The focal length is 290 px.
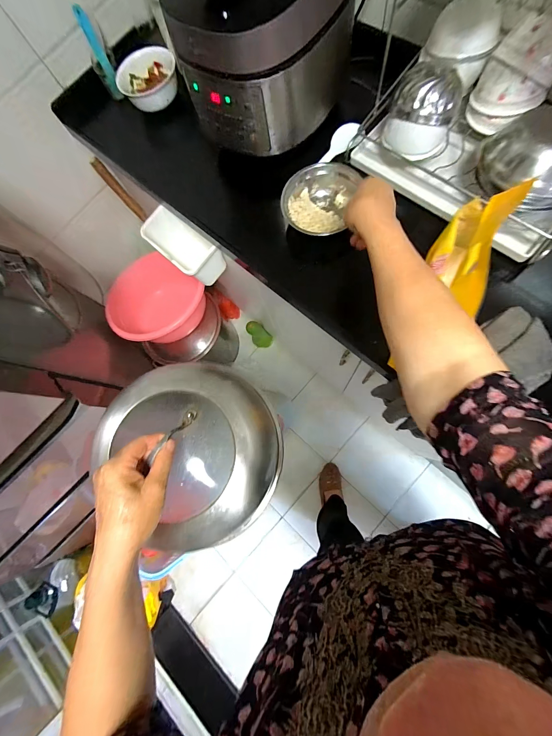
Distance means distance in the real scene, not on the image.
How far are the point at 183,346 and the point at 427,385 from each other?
97.1 centimetres

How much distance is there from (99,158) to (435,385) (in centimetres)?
107.9

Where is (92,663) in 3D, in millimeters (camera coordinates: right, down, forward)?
(-171, 276, 270)

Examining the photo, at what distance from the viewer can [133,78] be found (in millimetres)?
697

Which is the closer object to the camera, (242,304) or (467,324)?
(467,324)

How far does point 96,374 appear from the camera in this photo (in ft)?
2.860

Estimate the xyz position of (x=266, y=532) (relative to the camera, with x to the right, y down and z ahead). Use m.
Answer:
(-0.040, 0.680, 1.193)

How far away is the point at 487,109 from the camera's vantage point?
19.78 inches

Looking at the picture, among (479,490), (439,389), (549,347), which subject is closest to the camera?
(479,490)

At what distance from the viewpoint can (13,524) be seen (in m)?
1.001

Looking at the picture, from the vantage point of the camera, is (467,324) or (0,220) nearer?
(467,324)

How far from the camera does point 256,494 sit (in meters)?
0.405

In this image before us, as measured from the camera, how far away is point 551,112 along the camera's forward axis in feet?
1.732

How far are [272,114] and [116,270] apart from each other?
3.056ft

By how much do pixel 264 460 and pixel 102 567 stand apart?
211 mm

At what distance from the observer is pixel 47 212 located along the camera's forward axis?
35.94 inches

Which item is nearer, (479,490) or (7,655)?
(479,490)

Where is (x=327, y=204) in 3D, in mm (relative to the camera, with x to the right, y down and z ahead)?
(108, -346, 613)

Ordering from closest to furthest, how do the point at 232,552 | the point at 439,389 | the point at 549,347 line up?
1. the point at 439,389
2. the point at 549,347
3. the point at 232,552

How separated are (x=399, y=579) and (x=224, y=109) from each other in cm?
74.6

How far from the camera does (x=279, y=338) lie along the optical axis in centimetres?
125.6

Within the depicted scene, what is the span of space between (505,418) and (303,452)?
1083 mm

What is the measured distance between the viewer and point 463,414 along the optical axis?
224 mm
